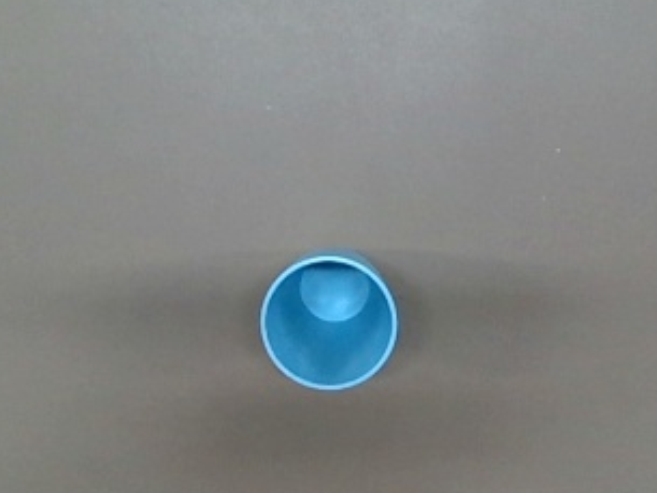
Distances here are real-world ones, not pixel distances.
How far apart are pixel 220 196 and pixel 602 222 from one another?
259 millimetres

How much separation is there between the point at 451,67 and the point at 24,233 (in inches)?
12.15

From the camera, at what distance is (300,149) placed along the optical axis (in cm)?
56.2

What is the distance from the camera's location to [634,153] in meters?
0.554

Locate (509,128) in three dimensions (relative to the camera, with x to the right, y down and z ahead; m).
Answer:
(0.120, -0.079, 0.554)

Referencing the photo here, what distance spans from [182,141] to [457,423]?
0.275 meters

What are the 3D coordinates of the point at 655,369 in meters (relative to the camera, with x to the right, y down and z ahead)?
(0.232, 0.087, 0.579)

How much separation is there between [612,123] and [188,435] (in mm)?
366

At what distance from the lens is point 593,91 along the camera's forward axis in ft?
1.797

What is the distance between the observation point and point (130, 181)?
569 millimetres

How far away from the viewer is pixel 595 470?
593 millimetres

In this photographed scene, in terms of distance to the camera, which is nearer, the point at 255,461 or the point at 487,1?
the point at 487,1

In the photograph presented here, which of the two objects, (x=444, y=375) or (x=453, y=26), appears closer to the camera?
(x=453, y=26)

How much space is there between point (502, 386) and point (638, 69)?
23.4cm

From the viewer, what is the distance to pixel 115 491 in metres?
0.609

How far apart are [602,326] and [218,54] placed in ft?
1.049

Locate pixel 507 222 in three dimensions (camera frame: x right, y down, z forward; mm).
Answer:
(122, -16, 565)

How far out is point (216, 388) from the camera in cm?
59.3

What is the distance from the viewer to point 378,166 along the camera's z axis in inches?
22.12

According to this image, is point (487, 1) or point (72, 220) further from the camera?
point (72, 220)

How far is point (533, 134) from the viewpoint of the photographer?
1.819 ft
